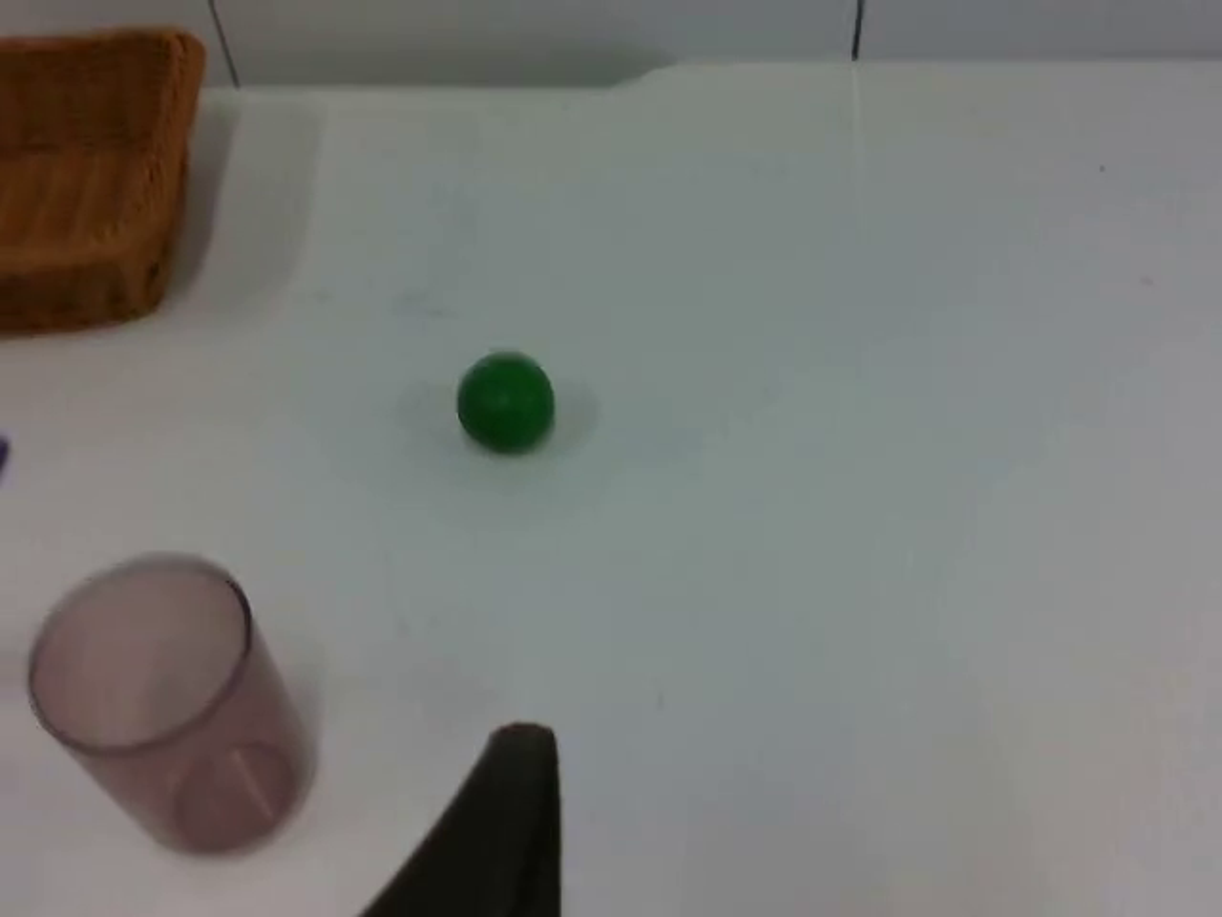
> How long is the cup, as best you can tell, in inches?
4.2 inches
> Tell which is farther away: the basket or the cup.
the basket
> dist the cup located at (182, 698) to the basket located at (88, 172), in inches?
15.8 inches
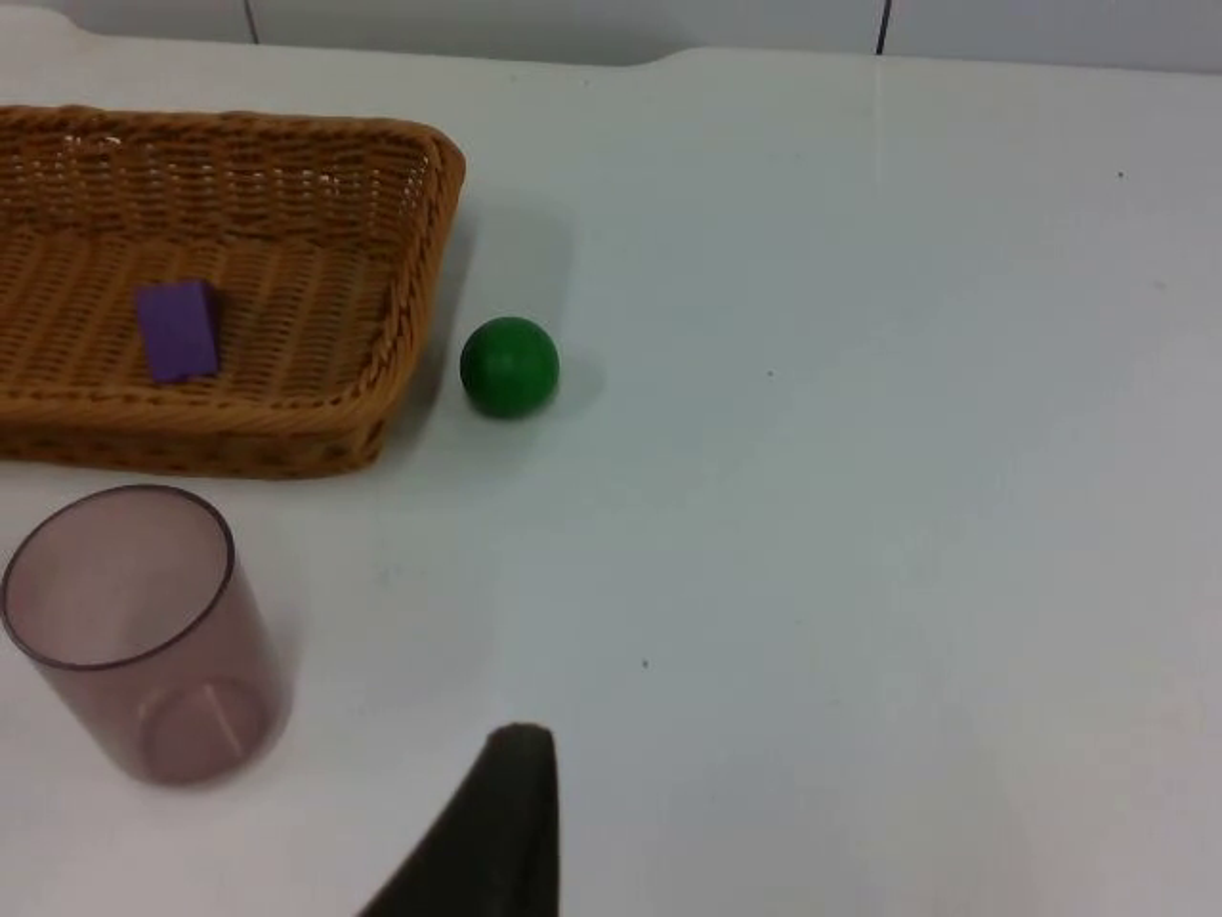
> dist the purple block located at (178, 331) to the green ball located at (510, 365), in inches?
5.8 inches
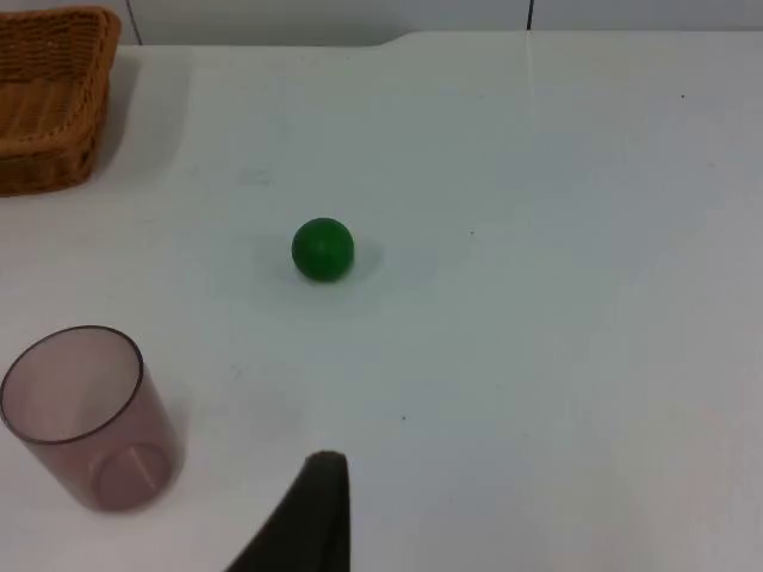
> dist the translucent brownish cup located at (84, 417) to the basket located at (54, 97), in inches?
15.4 inches
